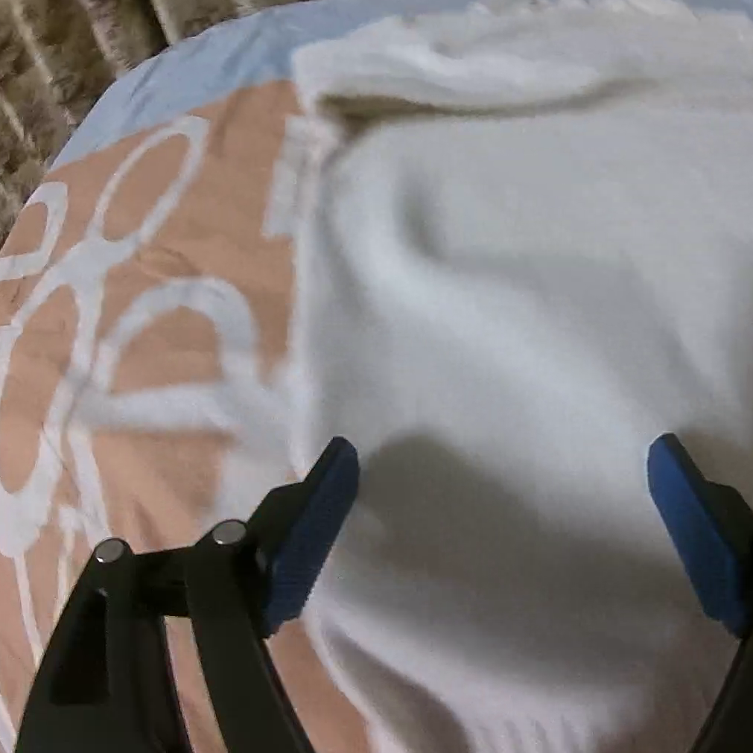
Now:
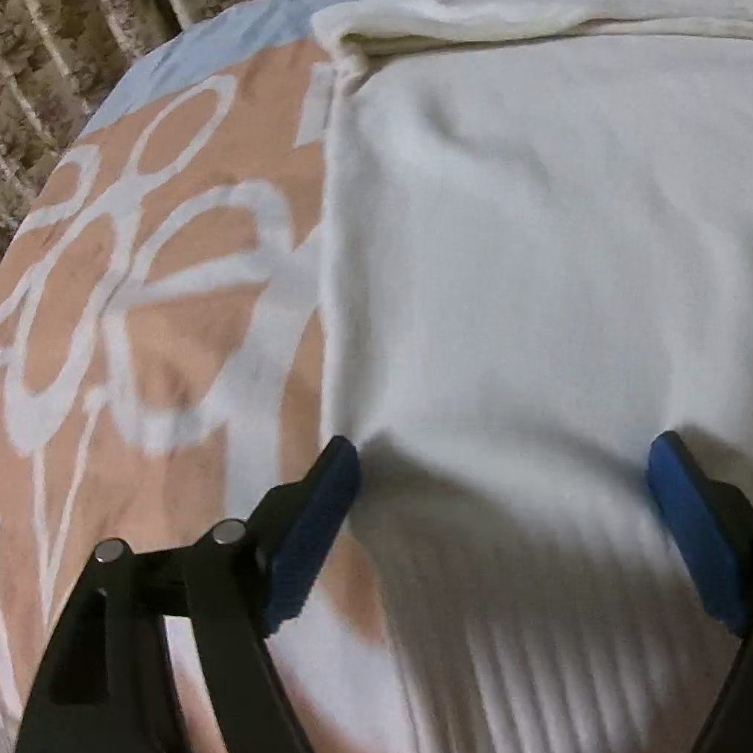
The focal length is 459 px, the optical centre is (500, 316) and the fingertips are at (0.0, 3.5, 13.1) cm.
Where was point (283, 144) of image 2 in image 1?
[251, 231]
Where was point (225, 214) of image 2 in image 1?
[187, 321]
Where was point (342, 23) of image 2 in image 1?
[322, 80]
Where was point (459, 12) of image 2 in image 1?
[455, 65]
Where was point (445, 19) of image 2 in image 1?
[438, 76]
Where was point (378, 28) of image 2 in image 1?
[361, 89]
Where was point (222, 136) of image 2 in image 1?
[189, 205]
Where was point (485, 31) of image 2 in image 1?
[482, 96]
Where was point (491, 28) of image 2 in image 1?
[490, 92]
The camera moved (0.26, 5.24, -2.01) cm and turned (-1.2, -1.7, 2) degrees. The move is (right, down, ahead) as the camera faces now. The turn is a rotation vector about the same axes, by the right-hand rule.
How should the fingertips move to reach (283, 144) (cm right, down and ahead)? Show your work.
In image 1: (251, 231)
Lens distortion: too large to triangulate
Estimated depth ~ 21.6 cm
Right of the camera ~ -11.8 cm
Down from the camera ~ -9.3 cm
Offset = (right, down, depth) - fingertips = (-11.8, -9.3, 21.6) - (0.0, 3.5, 13.1) = (-11.8, -12.8, 8.5) cm
Between the fingers? no
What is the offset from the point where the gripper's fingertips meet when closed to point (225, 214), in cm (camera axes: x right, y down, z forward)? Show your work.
In image 1: (187, 321)
Lens distortion: too large to triangulate
Estimated depth ~ 19.0 cm
Right of the camera ~ -13.4 cm
Down from the camera ~ -4.9 cm
Offset = (right, down, depth) - fingertips = (-13.4, -4.9, 19.0) - (0.0, 3.5, 13.1) = (-13.4, -8.4, 5.9) cm
Between the fingers? no
